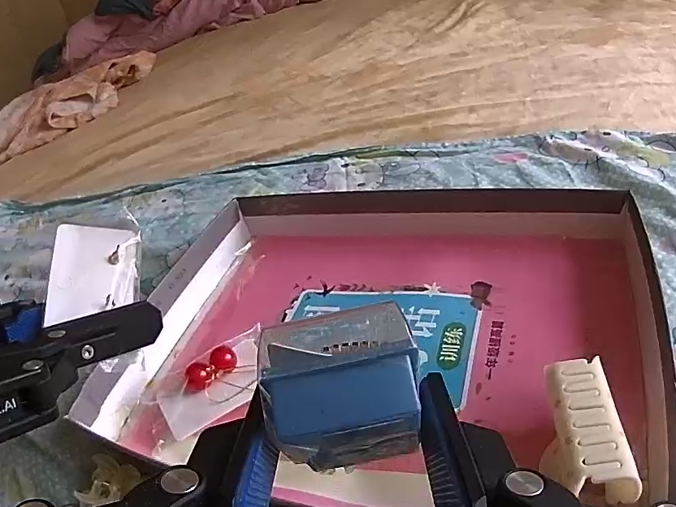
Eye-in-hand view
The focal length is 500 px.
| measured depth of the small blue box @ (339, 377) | 0.098 m |
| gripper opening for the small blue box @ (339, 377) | 0.032 m |
